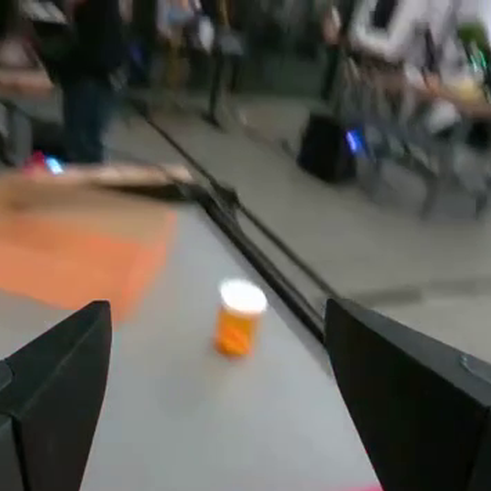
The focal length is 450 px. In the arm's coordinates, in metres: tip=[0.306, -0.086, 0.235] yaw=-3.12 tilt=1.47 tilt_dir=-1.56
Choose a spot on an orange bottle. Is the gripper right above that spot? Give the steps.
Orange bottle: at (239, 318)
Where the gripper would land: below the image
Offset right in the image ≈ 0.062 m
Offset up in the image ≈ 0.247 m
Image right, in the arm's axes = (cos(yaw), sin(yaw)) = (cos(-3.12), sin(-3.12)) = (-1.000, -0.022)
Image up, in the arm's axes = (-sin(yaw), cos(yaw)) = (0.022, -1.000)
Move = offset right · image right + offset up · image up = 0.062 · (-1.000, -0.022) + 0.247 · (0.022, -1.000) = (-0.057, -0.248) m
Goal = tip + move = (0.306, -0.086) + (-0.057, -0.248) = (0.249, -0.334) m
Distance to move = √((-0.057)² + (-0.248)²) = 0.254 m
Lined up (within 0.02 m)? 0.254 ≥ 0.02, so no
